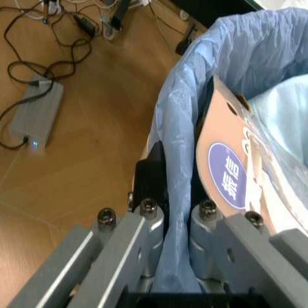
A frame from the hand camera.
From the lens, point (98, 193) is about 876 mm away.
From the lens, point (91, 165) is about 911 mm away.
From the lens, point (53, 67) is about 1032 mm away.
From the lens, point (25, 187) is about 761 mm away.
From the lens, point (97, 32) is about 1278 mm away.
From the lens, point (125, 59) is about 1295 mm away.
